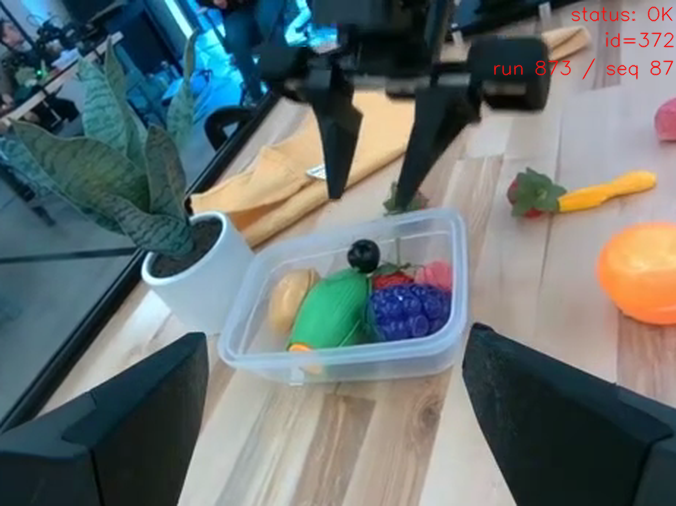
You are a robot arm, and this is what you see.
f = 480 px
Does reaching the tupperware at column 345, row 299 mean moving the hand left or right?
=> Should be right.
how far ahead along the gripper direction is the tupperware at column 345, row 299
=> Still 21.1 centimeters.
